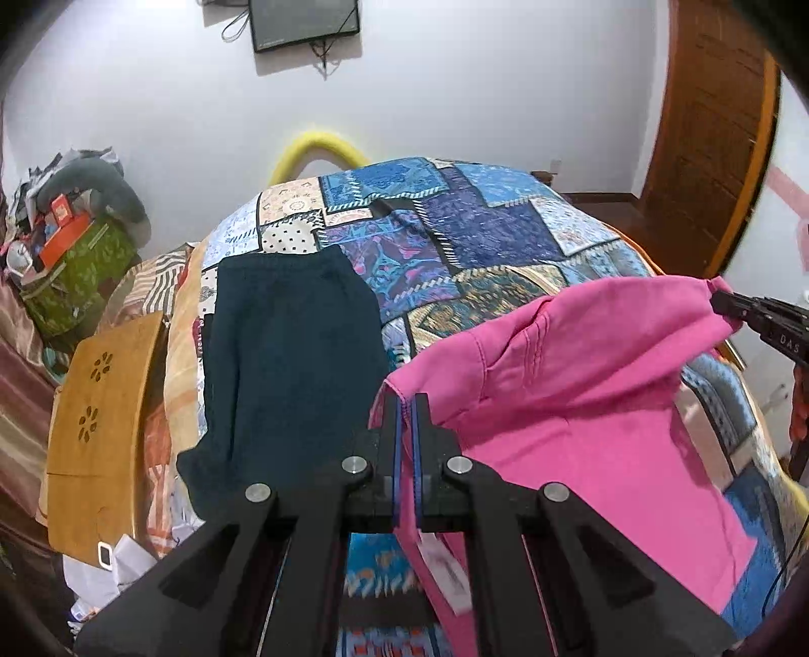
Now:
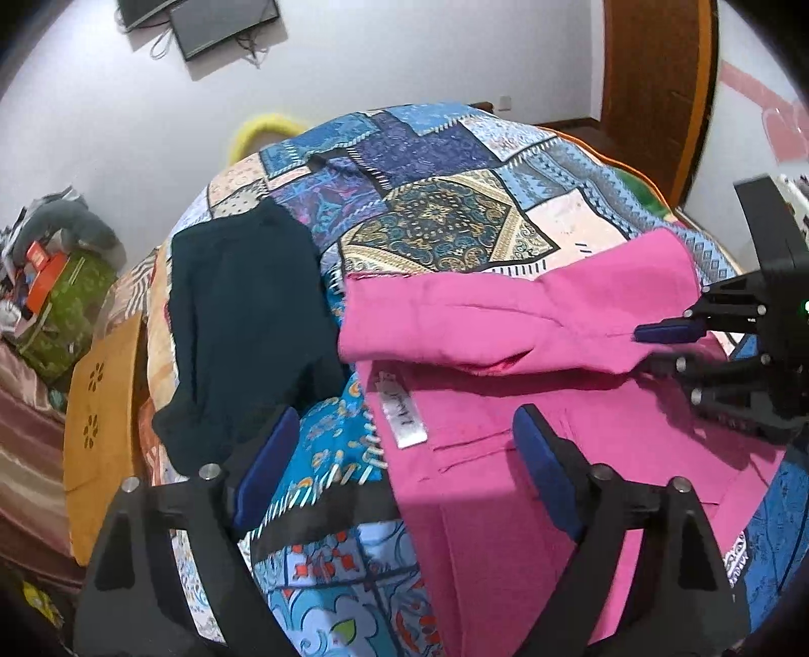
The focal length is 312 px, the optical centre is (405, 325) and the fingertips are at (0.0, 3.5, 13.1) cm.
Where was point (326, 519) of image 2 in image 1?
[387, 616]
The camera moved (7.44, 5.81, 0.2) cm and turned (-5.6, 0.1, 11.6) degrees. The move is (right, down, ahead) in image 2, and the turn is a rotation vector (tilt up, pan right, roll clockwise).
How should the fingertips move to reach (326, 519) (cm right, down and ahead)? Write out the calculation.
In image 1: (387, 616)
Lens distortion: too large to triangulate
Depth by eye ≈ 14.8 cm
Right of the camera ≈ -4.5 cm
Down from the camera ≈ 11.0 cm
Offset = (right, down, depth) - fingertips = (-4.5, 11.0, 14.8) - (0.0, 3.5, 13.1) = (-4.5, 7.5, 1.7) cm
Is that point where the fingertips would close? no
